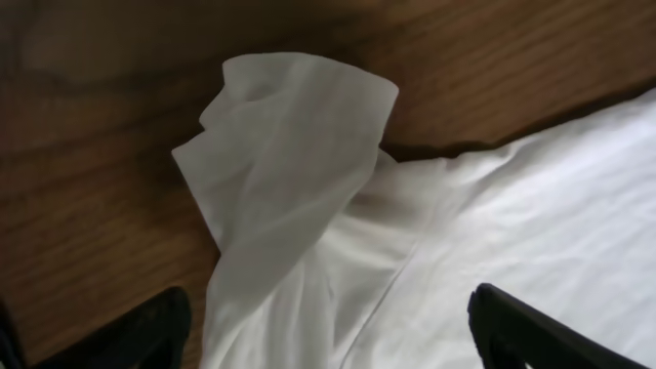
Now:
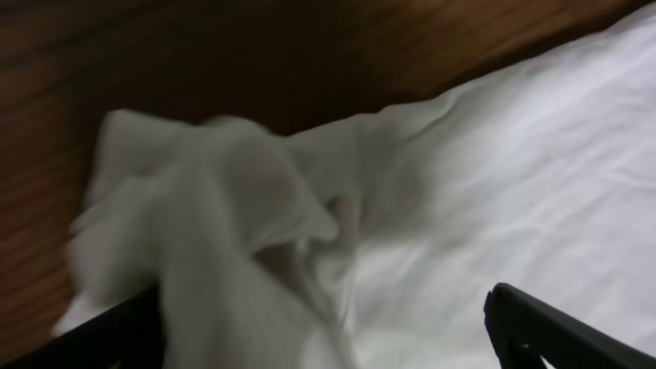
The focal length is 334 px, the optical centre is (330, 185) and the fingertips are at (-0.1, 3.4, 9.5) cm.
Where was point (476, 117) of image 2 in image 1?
[535, 163]
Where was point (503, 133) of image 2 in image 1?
[557, 177]
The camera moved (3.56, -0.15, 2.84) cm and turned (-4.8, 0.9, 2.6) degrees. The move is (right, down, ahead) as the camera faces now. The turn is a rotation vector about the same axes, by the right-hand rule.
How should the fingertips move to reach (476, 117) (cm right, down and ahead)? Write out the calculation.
In image 1: (535, 163)
Lens distortion: small
Corrected for the turn = (535, 163) rotated by (4.8, -0.9, -2.6) degrees = (528, 126)
Disparity in x = 528 − 476 = 52 px
Pixels from centre = 528 − 330 = 198 px
Depth = (focal length × move right − pixels from centre × move ahead) ÷ disparity = (334 × 3.56 − 198 × 2.84) ÷ 52 = (1189.04 − 562.32) ÷ 52 = 626.72 ÷ 52 = 12.1 cm
Right of the camera = (x − centre x) × depth ÷ focal length = (476 − 330) × 12.1 ÷ 334 = 5.3 cm
Down from the camera = (y − centre y) × depth ÷ focal length = (117 − 185) × 12.1 ÷ 334 = -2.5 cm
Offset = (right, down, depth) − fingertips = (5.3, -2.5, 12.1) − (-0.1, 3.4, 9.5) = (5.4, -5.9, 2.6) cm
Would closing now pinch that exact spot? no
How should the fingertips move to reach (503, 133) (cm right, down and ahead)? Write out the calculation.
In image 1: (557, 177)
Lens distortion: small
Corrected for the turn = (557, 177) rotated by (4.8, -0.9, -2.6) degrees = (550, 139)
Disparity in x = 550 − 503 = 47 px
Pixels from centre = 550 − 330 = 220 px
Depth = (focal length × move right − pixels from centre × move ahead) ÷ disparity = (334 × 3.56 − 220 × 2.84) ÷ 47 = (1189.04 − 624.8) ÷ 47 = 564.24 ÷ 47 = 12.0 cm
Right of the camera = (x − centre x) × depth ÷ focal length = (503 − 330) × 12.0 ÷ 334 = 6.2 cm
Down from the camera = (y − centre y) × depth ÷ focal length = (133 − 185) × 12.0 ÷ 334 = -1.9 cm
Offset = (right, down, depth) − fingertips = (6.2, -1.9, 12.0) − (-0.1, 3.4, 9.5) = (6.3, -5.3, 2.5) cm
Would closing now pinch that exact spot? no
